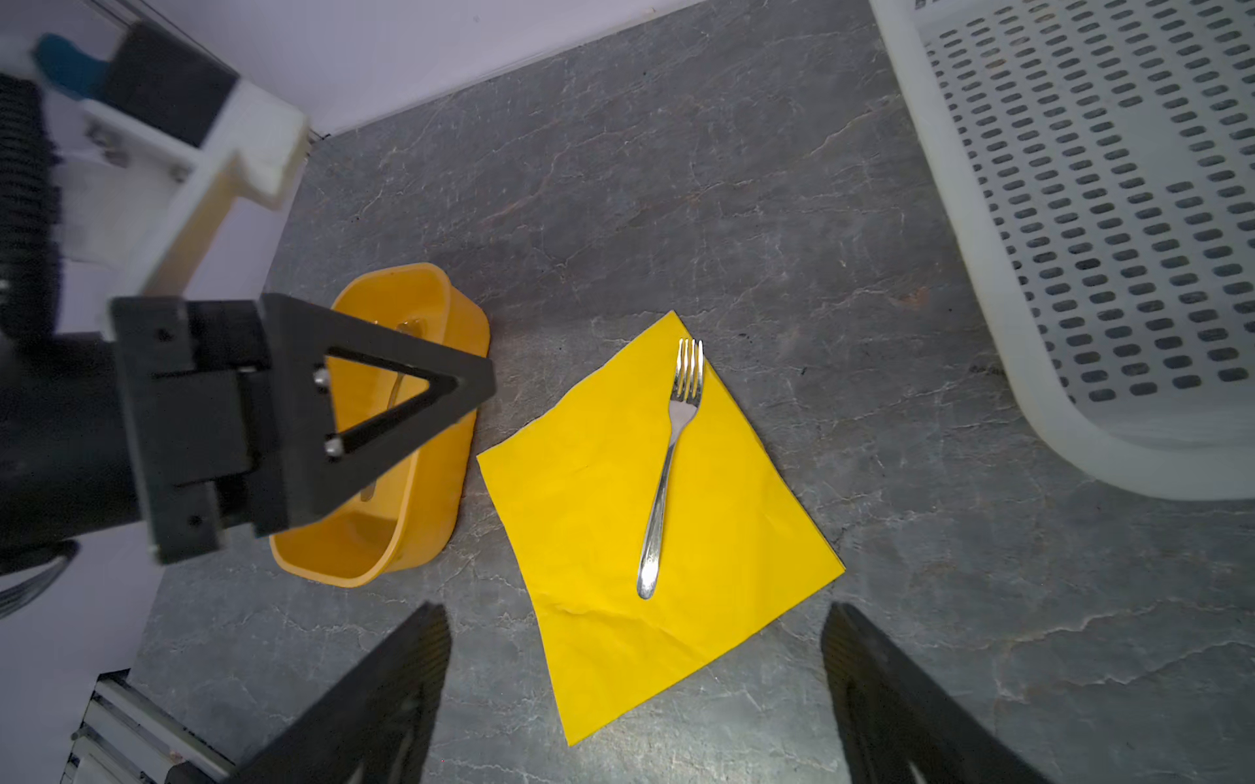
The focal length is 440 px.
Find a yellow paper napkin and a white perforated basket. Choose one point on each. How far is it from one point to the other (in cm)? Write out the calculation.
Yellow paper napkin: at (572, 472), depth: about 33.7 cm
White perforated basket: at (1078, 107), depth: about 26.0 cm
Offset across the image: about 37.8 cm
Depth offset = 33.7 - 26.0 = 7.7 cm
Total distance = sqrt(offset across the image^2 + depth offset^2) = sqrt(37.8^2 + 7.7^2) = 38.6 cm
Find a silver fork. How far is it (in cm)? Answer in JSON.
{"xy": [690, 363], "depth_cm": 32.2}
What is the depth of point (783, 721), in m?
0.243
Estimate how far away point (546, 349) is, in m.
0.385
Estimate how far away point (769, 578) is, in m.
0.263
